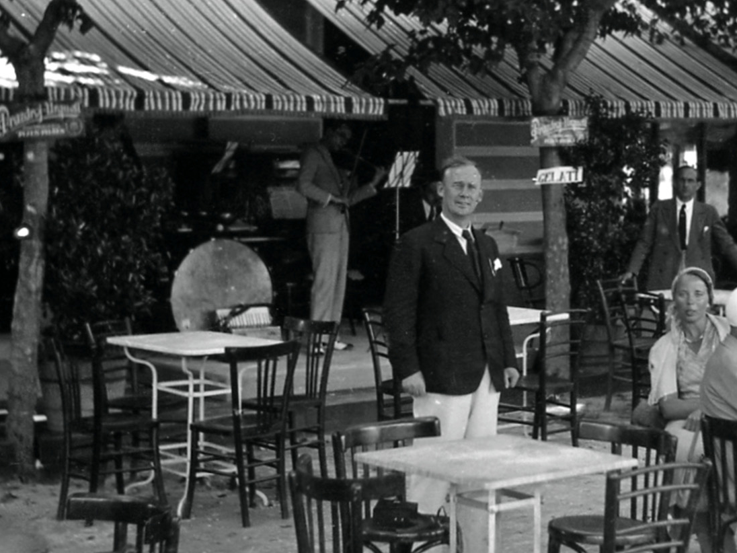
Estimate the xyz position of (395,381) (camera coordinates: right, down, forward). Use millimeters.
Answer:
(151, 592, 8967)

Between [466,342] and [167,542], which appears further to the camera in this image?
[466,342]

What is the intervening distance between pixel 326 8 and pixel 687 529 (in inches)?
391

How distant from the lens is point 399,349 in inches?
288

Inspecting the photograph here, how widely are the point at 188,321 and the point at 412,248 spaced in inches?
206

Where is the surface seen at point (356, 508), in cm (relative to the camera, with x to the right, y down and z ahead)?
(-4, 78, 532)

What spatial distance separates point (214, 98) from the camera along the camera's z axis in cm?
1220

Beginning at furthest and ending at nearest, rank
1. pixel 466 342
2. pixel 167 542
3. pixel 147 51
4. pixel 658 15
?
pixel 658 15
pixel 147 51
pixel 466 342
pixel 167 542

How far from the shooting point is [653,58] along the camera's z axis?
54.6ft

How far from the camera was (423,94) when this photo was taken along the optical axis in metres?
13.9

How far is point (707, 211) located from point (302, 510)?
7.90m

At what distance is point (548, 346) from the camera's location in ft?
41.3

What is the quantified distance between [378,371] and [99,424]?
177cm

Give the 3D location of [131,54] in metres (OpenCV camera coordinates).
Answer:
(-1.83, -1.72, 12.47)

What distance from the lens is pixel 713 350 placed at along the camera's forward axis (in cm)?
795

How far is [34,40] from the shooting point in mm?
9689

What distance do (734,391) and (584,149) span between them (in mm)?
8553

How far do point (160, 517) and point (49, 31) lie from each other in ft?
17.9

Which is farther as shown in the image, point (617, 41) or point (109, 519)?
point (617, 41)

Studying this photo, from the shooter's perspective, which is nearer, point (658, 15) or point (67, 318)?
point (67, 318)

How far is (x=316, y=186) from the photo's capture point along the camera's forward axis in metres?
13.8

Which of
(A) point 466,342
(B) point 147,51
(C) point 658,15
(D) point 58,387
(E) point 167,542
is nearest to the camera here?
(E) point 167,542

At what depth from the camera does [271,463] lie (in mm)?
8894
